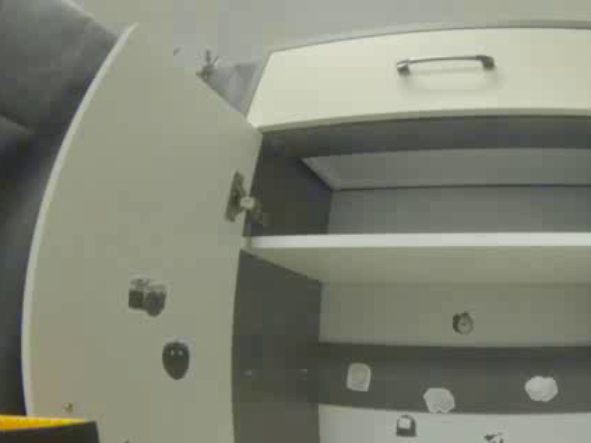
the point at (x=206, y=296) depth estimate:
45 cm
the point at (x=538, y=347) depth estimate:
56 cm
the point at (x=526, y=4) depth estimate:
148 cm
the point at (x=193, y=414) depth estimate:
40 cm
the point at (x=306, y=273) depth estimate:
67 cm
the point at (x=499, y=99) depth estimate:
42 cm
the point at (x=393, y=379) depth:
65 cm
